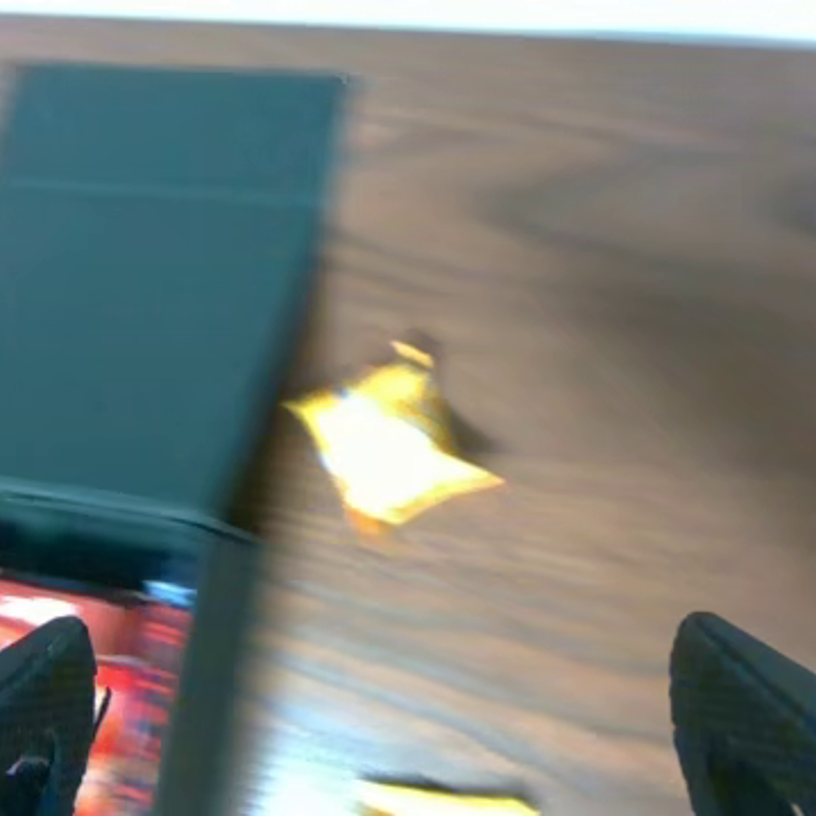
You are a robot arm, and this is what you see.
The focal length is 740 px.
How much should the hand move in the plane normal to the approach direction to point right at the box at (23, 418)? Move the gripper 136 millimeters to the left and 51 millimeters down.
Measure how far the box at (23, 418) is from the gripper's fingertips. 233 millimeters, roughly.
